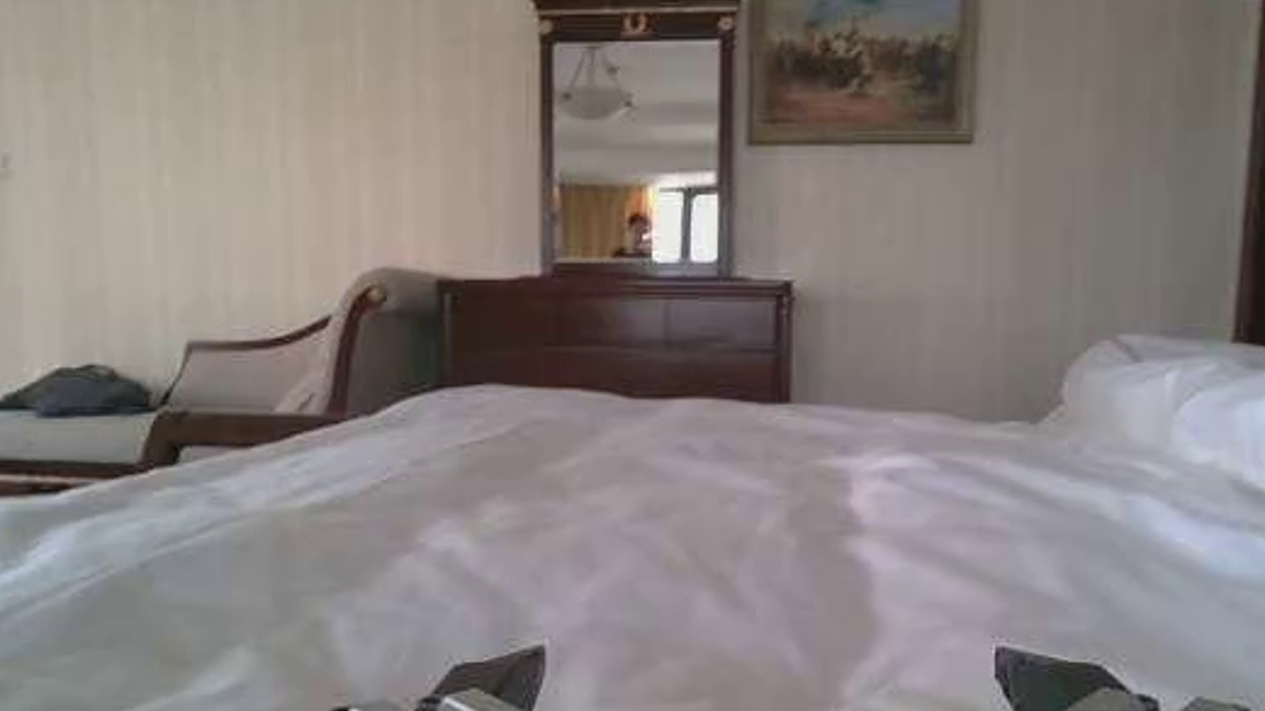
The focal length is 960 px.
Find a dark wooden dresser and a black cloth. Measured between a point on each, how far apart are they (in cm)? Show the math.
Dark wooden dresser: at (631, 337), depth ≈ 309.9 cm
Black cloth: at (91, 390), depth ≈ 325.1 cm
Offset in the image plane ≈ 188.6 cm
Depth offset = 325.1 - 309.9 = 15.2 cm
Distance = sqrt(offset in the image plane^2 + depth offset^2) = sqrt(188.6^2 + 15.2^2) = 189.2 cm
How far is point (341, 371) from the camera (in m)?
2.916
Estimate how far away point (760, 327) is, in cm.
305.3
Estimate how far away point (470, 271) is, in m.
3.584
